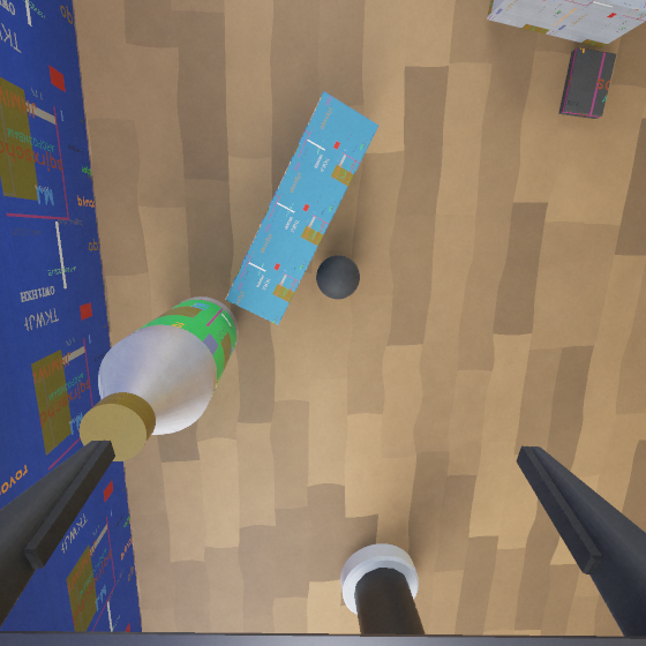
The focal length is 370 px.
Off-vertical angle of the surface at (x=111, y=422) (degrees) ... 90 degrees
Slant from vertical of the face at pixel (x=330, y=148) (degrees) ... 90 degrees
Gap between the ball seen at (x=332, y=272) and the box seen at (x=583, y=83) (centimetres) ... 23.3 centimetres
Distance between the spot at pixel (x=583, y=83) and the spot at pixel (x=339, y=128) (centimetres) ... 23.3 centimetres
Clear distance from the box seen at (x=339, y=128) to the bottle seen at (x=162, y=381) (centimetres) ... 1.6 centimetres
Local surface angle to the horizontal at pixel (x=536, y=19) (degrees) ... 90 degrees
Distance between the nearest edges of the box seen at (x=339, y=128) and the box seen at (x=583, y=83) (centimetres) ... 18.1 centimetres
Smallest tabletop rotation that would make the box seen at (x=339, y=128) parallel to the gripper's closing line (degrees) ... 64 degrees
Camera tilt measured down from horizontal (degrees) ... 76 degrees
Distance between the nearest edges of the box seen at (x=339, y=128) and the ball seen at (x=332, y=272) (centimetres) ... 1.2 centimetres
